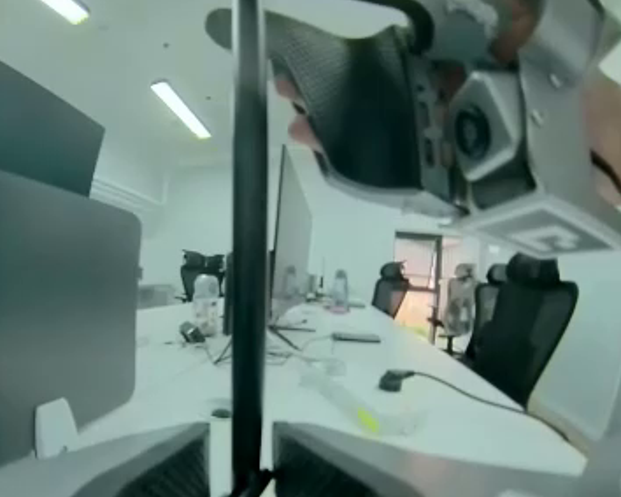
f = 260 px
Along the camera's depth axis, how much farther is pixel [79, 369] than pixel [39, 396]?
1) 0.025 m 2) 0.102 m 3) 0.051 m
3)
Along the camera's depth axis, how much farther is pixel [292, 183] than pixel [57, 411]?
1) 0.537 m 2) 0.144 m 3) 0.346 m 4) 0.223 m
1)
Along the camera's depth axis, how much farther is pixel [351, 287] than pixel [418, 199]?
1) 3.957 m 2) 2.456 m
1)
